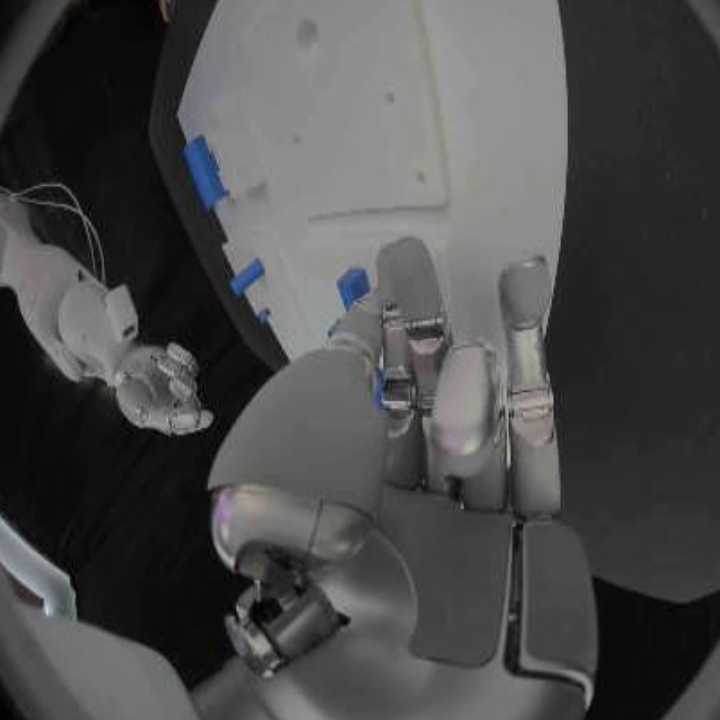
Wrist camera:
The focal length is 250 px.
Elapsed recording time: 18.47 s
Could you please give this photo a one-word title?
Robotics
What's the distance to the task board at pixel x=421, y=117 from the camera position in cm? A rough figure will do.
8
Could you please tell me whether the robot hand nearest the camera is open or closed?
Partly open
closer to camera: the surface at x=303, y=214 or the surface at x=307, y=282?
surface at x=303, y=214
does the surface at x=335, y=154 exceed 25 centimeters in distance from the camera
No.
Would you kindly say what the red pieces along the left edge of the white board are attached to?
Those pieces are blue, not red.
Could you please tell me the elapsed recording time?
The elapsed recording time is 18.47 seconds.
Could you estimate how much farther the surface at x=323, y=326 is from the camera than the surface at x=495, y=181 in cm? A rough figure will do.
17
